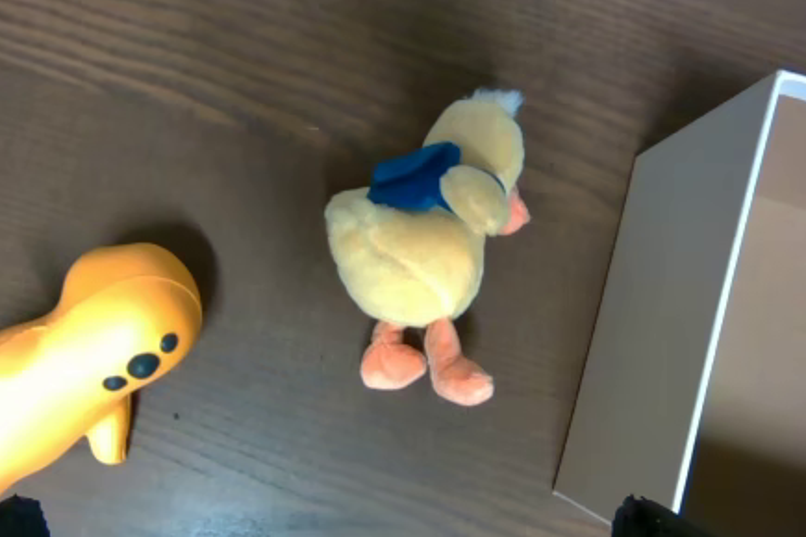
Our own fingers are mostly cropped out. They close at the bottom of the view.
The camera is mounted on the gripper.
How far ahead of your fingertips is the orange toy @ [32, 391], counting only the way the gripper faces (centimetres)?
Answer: The orange toy @ [32, 391]: 13.7 centimetres.
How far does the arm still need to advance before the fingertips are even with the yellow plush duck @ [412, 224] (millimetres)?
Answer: 177 millimetres in the pointing direction.
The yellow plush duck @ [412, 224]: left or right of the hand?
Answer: That's right.
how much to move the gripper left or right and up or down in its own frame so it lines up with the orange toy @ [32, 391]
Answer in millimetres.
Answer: Go 119 millimetres to the left and 63 millimetres down.
